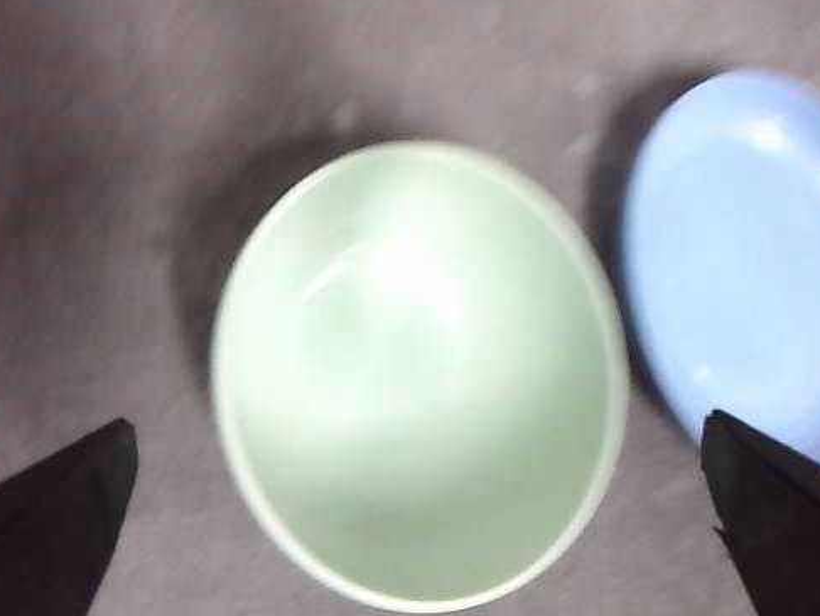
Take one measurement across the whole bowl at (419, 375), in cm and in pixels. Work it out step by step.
Actual size ≈ 13.9 cm
Edges: (356, 151), (480, 603)
Size in pixels = √((480 − 356)² + (603 − 151)²) = 469 px
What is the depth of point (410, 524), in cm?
25.3
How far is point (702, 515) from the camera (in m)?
0.339
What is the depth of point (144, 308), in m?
0.244
